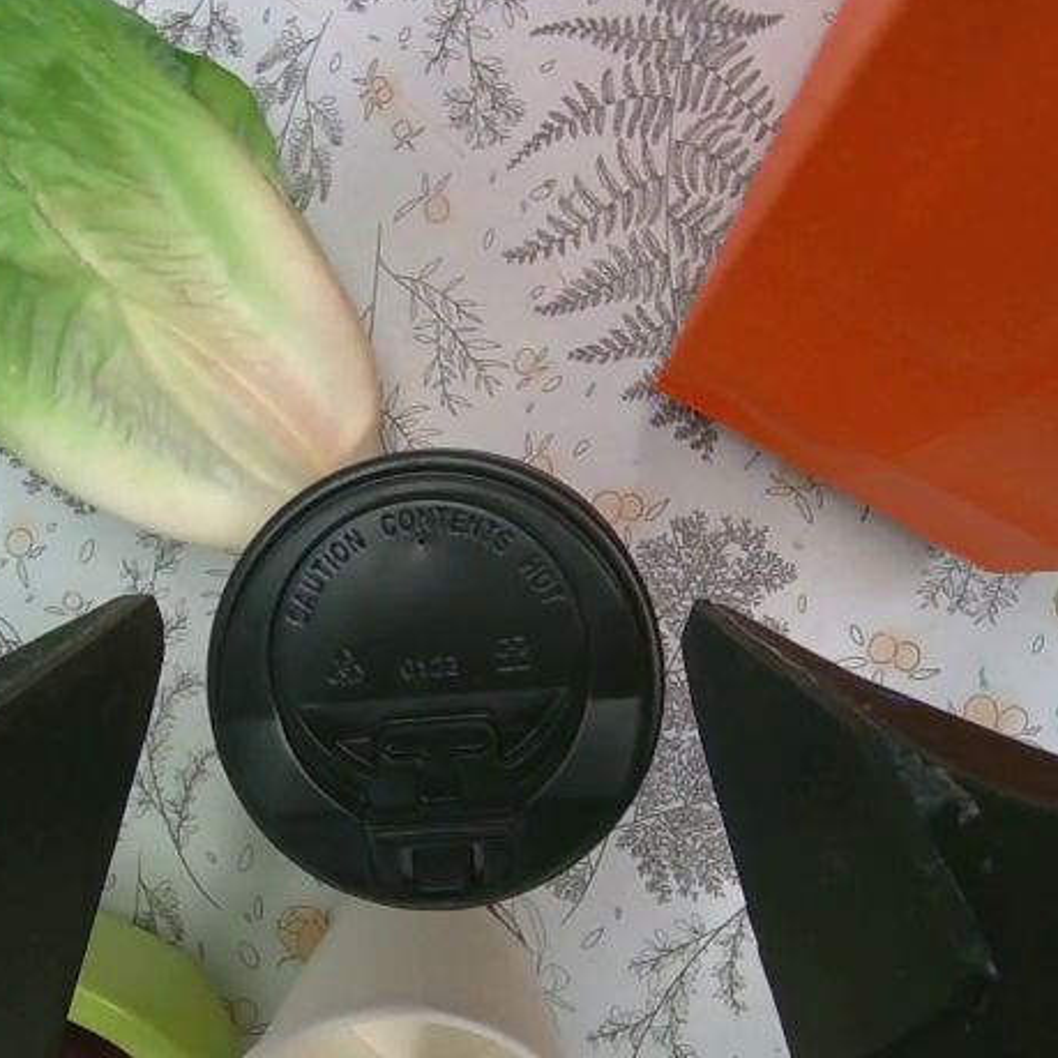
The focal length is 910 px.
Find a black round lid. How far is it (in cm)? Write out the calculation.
Pixel: (436, 667)
Edge pixels: (435, 452), (435, 907)
Size in pixels = 907 - 452 = 455 px
Real size ≈ 8.4 cm
Distance = focal length × real size / size in pixels = 910 × 8.4 / 455 = 16.8 cm
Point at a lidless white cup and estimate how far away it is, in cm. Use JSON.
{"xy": [399, 983], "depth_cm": 18.8}
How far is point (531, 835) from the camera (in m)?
0.17
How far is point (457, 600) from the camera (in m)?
0.17
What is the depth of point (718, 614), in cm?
13.8
